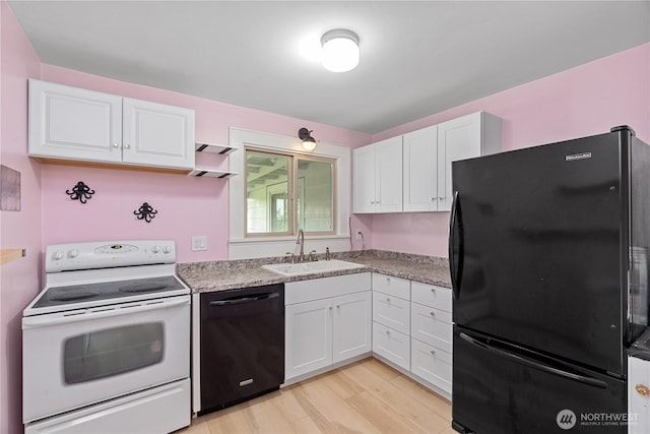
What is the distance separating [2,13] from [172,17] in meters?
0.73

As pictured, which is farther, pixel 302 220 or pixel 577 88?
pixel 302 220

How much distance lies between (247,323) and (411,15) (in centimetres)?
213

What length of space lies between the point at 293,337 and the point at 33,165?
206cm

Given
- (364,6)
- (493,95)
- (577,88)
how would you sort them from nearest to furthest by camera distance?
(364,6)
(577,88)
(493,95)

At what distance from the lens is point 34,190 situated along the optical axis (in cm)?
184

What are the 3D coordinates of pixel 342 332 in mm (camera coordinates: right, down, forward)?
(156, 1013, 2600)

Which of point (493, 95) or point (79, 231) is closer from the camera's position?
point (79, 231)

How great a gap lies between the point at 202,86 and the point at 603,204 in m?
2.57

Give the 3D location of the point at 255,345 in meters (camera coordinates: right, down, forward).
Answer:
(-0.50, 0.93, 2.15)

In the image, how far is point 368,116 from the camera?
3023 millimetres

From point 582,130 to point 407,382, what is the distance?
2.24 meters

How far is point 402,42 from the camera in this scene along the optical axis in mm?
1730

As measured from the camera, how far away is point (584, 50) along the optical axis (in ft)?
5.96

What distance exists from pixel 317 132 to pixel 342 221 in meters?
1.03

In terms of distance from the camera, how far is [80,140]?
1849mm

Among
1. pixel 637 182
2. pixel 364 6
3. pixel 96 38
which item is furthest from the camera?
pixel 96 38

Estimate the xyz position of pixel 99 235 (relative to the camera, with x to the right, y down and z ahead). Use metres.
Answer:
(-1.63, 0.13, 2.15)

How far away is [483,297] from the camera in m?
1.57

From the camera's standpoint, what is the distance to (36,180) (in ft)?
6.18

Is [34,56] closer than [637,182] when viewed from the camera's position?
No

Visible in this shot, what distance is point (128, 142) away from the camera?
199cm

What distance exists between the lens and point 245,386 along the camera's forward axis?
211 centimetres
